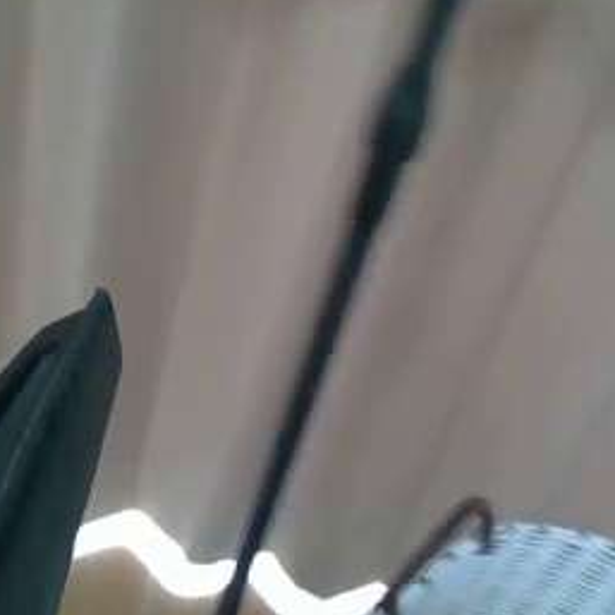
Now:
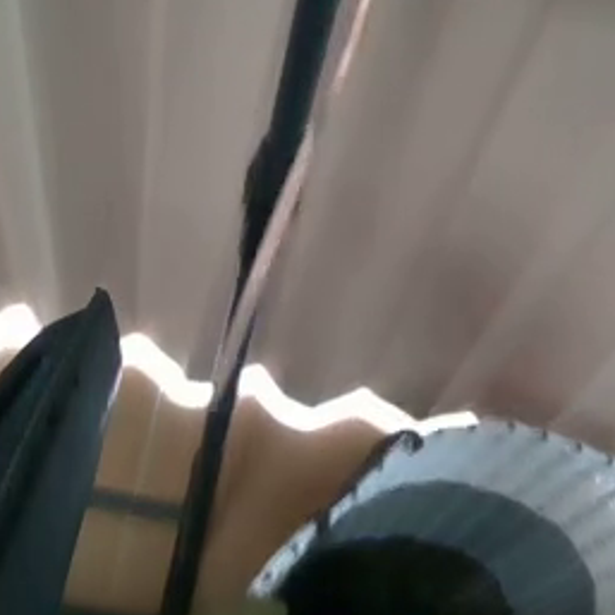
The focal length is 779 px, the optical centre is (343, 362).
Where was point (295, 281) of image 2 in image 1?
[319, 436]
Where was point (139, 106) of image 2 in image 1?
[193, 214]
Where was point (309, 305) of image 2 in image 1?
[330, 469]
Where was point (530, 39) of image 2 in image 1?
[566, 160]
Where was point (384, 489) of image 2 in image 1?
out of view
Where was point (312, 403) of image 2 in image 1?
[325, 595]
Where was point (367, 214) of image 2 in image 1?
[401, 352]
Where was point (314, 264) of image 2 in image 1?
[341, 414]
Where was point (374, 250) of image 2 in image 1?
[405, 397]
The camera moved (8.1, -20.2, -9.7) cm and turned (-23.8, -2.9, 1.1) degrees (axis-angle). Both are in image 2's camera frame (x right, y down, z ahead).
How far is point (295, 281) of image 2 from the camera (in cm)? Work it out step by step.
In image 1: (319, 436)
Lens distortion: small
With the camera's turn undone = (319, 436) rotated by (23.8, 2.9, -1.1) degrees = (357, 103)
Parallax in y = 103 − 281 = -178 px
Pixels from centre = 103 − 362 = -259 px
Depth = (focal length × move down − pixels from centre × move ahead) / parallax = (779 × (-20.2) − (-259) × (-9.7)) / (-178) = (-15735.8 − 2512.3) / (-178) = -18248.1 / (-178) = 102.5 cm
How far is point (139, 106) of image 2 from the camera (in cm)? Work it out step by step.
In image 1: (193, 214)
Lens distortion: small
With the camera's turn undone = (193, 214) rotated by (23.8, 2.9, -1.1) degrees = (203, -168)
Parallax in y = -168 − 106 = -274 px
Pixels from centre = -168 − 362 = -530 px
Depth = (focal length × move down − pixels from centre × move ahead) / parallax = (779 × (-20.2) − (-530) × (-9.7)) / (-274) = (-15735.8 − 5141) / (-274) = -20876.8 / (-274) = 76.2 cm
